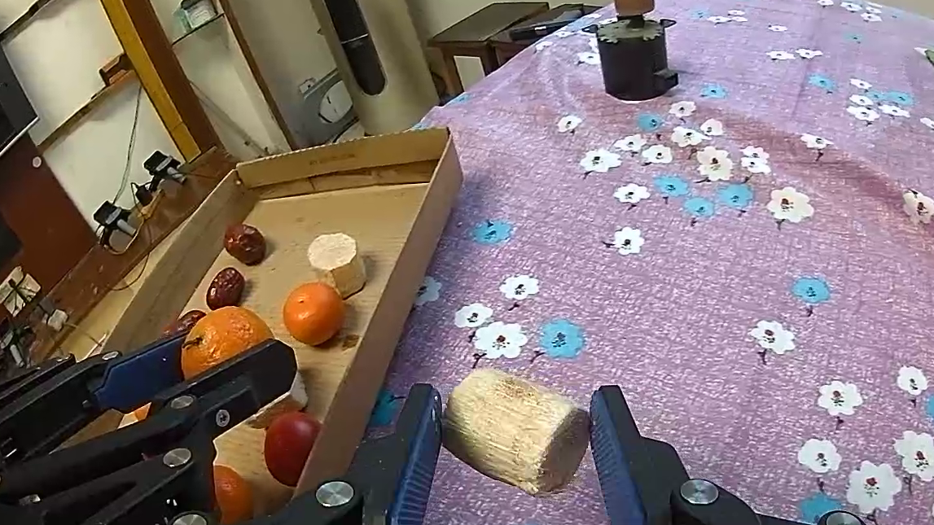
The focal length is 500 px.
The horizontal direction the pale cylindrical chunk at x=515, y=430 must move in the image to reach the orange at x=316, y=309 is left.
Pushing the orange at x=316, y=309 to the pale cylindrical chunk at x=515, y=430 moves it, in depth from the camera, closer
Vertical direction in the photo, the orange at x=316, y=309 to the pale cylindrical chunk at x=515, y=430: down.
